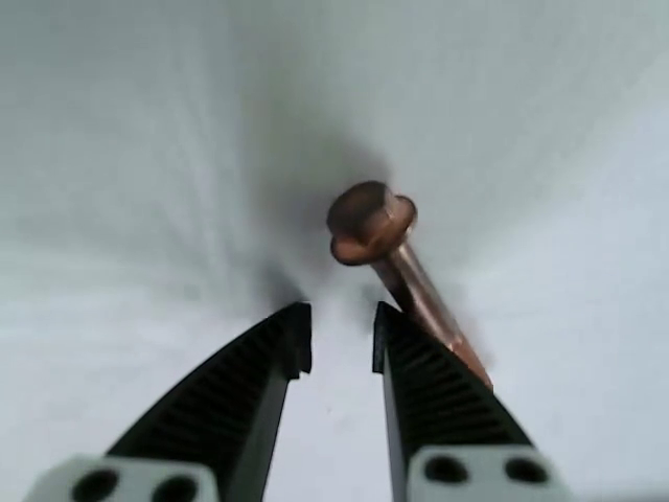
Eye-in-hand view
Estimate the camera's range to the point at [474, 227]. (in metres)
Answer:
0.138 metres
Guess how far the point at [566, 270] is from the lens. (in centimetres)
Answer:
14.9 centimetres
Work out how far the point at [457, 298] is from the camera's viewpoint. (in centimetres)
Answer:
14.6 centimetres
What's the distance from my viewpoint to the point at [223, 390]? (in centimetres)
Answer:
9.8 centimetres
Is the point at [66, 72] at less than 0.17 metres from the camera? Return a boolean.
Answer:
True
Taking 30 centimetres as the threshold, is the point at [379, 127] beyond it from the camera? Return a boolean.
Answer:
False
